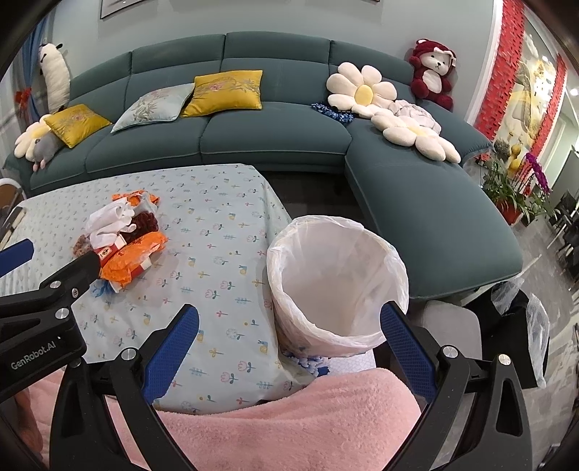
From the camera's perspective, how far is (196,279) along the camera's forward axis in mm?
354

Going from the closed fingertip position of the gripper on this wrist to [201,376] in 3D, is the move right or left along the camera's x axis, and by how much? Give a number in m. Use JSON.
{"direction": "left", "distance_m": 0.126}

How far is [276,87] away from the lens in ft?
3.764

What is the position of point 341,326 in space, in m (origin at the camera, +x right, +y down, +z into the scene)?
(0.120, 0.199, 0.505)

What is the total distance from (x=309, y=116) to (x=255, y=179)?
674 mm

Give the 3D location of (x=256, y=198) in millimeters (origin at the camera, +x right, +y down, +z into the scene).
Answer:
(-79, -104, 501)

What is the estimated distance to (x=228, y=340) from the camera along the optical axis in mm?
297

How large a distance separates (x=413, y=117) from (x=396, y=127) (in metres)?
0.460

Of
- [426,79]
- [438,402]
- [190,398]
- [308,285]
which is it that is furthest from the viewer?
[426,79]

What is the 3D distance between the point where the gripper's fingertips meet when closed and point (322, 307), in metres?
0.416

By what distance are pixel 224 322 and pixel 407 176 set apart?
752 mm

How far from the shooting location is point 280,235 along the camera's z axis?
393 mm

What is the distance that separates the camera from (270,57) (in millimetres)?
1085

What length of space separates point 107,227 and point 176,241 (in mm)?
146

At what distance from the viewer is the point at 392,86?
1.157 meters

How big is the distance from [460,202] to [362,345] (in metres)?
0.735

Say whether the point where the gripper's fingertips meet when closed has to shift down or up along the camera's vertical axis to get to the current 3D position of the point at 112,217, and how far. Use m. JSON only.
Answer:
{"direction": "up", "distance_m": 0.083}

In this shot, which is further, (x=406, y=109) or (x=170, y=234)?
(x=406, y=109)

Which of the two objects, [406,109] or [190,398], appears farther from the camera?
[406,109]

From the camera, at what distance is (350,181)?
930 mm

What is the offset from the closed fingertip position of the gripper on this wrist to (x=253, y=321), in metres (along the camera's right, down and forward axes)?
(-0.057, 0.080, 0.191)

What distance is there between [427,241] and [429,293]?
5.80 inches

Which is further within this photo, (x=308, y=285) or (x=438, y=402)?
(x=308, y=285)

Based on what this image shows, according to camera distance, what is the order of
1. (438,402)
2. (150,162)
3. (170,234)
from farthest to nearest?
(150,162) > (170,234) > (438,402)

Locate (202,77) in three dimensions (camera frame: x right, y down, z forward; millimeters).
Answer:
(-541, -1020, 1020)

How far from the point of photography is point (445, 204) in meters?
0.640

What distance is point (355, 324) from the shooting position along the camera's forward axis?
18.85 inches
